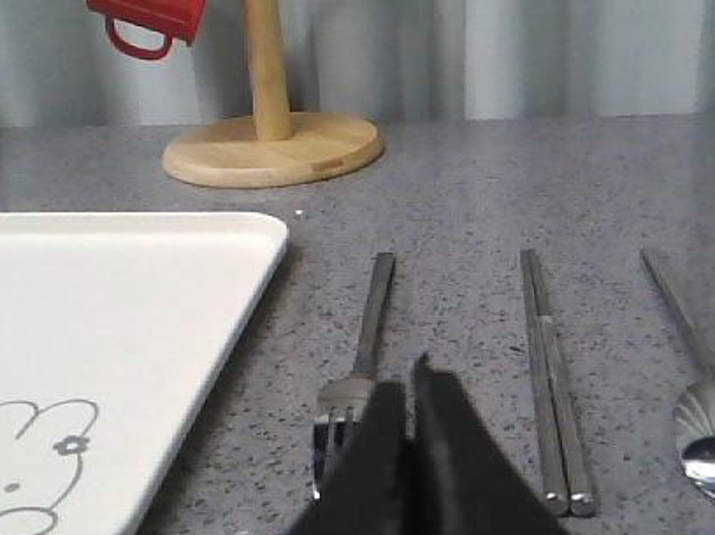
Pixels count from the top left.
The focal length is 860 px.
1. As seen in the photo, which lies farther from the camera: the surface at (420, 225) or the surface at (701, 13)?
surface at (701, 13)
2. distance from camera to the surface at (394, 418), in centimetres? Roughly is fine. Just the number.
10
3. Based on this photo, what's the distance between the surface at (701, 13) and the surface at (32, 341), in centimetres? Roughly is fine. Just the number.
50
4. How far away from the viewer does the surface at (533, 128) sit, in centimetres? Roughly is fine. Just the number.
63
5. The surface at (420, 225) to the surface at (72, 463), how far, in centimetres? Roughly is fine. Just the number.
23
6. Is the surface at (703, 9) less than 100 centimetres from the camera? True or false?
true
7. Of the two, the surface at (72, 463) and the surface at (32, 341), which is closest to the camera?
surface at (72, 463)
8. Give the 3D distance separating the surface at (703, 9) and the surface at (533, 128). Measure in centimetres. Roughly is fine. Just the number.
15
